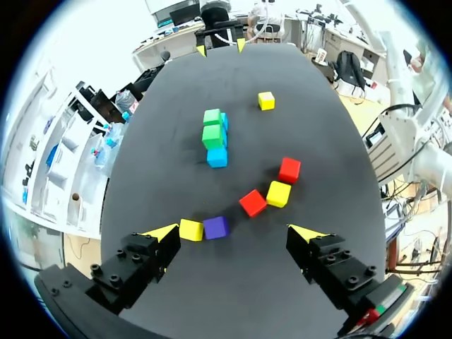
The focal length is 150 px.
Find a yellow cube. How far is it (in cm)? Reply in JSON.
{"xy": [278, 193], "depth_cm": 21.3}
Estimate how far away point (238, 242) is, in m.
0.221
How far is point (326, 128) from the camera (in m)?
0.280
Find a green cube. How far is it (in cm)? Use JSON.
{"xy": [212, 135], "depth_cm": 23.7}
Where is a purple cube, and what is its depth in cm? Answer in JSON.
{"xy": [215, 227], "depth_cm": 20.7}
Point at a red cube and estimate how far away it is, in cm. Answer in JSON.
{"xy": [289, 171], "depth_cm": 22.5}
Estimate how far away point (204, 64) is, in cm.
48.2
